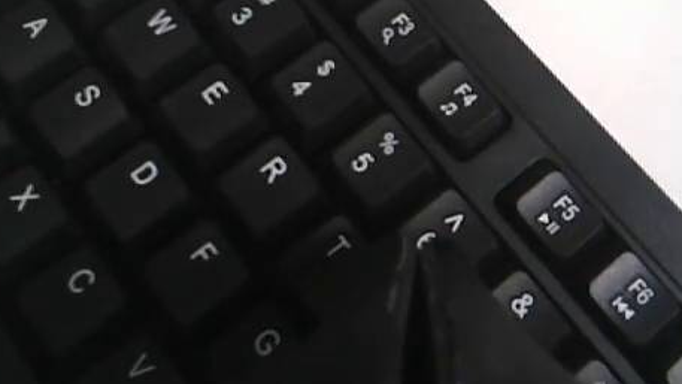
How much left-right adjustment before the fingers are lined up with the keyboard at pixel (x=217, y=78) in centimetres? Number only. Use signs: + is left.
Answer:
3.7
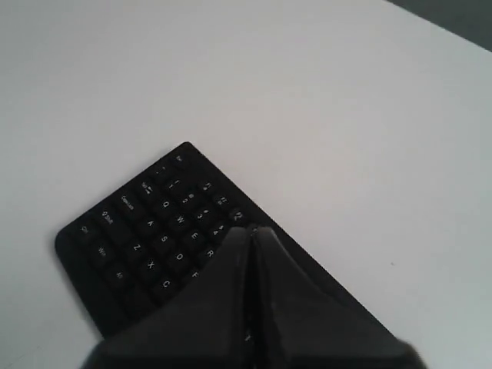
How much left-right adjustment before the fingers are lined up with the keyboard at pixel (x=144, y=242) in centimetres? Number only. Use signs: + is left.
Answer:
7.8
